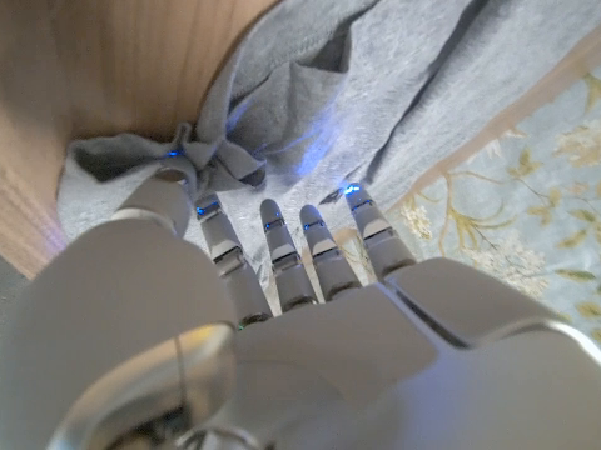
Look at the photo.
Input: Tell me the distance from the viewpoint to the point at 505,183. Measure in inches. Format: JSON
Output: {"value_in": 23.6}
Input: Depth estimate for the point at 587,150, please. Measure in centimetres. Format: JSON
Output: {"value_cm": 51.2}
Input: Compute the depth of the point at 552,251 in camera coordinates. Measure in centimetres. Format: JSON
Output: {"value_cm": 57.3}
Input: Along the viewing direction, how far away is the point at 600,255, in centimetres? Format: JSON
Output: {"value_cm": 52.9}
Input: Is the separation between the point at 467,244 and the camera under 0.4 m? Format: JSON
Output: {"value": false}
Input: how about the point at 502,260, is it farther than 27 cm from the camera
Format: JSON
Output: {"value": true}
